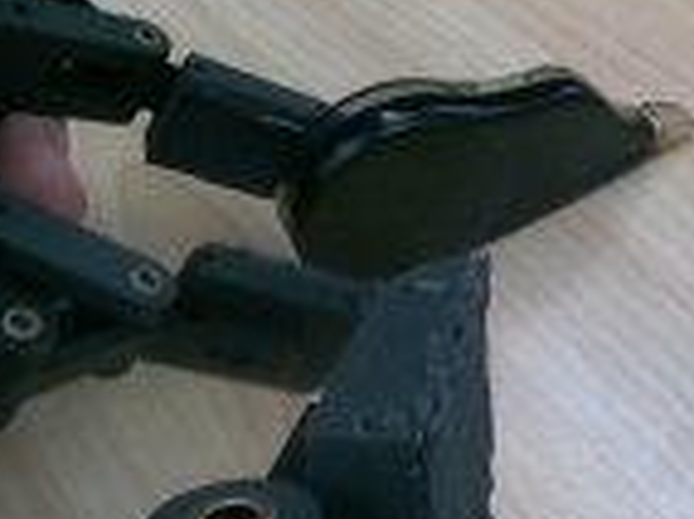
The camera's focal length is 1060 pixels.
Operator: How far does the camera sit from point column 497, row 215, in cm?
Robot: 23.6 cm.
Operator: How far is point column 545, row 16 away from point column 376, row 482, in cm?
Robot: 24.1 cm.
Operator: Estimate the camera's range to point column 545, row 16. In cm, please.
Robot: 29.3 cm.
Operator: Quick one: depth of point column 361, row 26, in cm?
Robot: 30.5 cm.
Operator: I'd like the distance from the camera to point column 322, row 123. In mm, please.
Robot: 216 mm.
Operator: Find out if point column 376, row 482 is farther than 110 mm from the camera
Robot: No.
